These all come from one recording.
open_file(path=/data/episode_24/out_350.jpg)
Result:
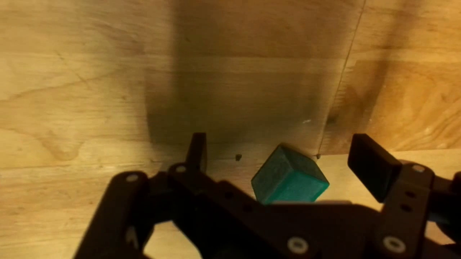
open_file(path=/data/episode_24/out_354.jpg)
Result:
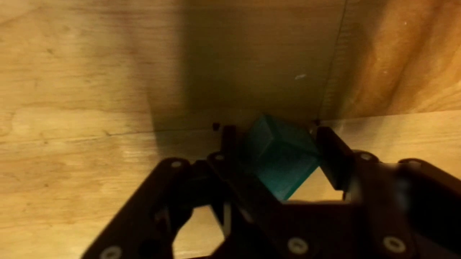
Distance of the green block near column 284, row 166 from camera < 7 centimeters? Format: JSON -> {"estimate": false}
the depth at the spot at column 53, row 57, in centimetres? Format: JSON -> {"estimate_cm": 12.3}
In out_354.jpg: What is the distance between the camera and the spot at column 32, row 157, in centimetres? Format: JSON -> {"estimate_cm": 15.1}
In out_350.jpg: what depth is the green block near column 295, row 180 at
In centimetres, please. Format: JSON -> {"estimate_cm": 17.2}
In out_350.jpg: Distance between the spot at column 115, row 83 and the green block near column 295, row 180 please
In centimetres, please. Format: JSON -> {"estimate_cm": 12.5}
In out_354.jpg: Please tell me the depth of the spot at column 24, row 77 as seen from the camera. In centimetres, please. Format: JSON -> {"estimate_cm": 12.6}
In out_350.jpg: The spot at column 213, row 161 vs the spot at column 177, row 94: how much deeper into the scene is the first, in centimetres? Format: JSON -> {"estimate_cm": 2.8}
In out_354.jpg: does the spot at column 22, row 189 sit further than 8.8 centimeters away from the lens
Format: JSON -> {"estimate": true}
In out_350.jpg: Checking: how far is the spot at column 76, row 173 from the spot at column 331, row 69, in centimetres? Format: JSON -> {"estimate_cm": 18.2}
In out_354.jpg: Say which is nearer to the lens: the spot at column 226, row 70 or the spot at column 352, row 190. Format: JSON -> {"estimate": "spot at column 352, row 190"}
